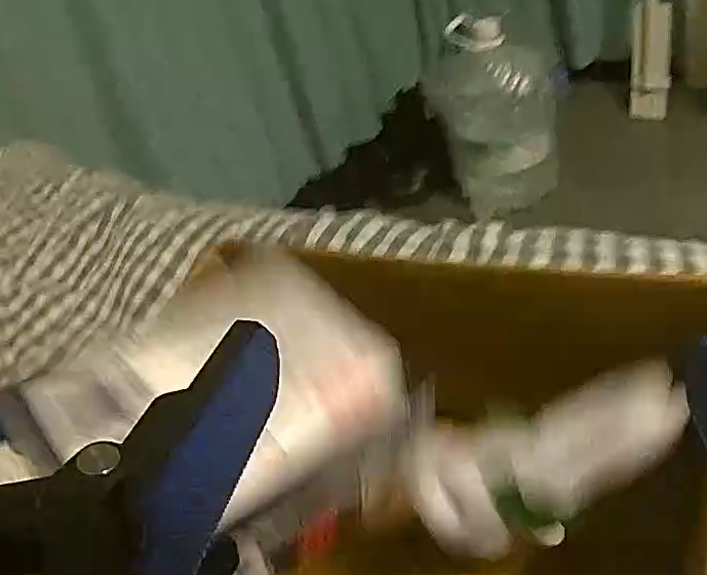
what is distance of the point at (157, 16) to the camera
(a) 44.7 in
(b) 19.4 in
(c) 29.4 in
(a)
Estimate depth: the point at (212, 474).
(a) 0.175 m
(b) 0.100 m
(b)
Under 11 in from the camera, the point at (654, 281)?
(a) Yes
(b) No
(a)
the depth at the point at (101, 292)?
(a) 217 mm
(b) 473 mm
(b)
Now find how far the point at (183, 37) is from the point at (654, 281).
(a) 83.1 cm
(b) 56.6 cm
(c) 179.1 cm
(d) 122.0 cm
(d)
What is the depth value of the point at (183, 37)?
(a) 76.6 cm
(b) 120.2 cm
(b)
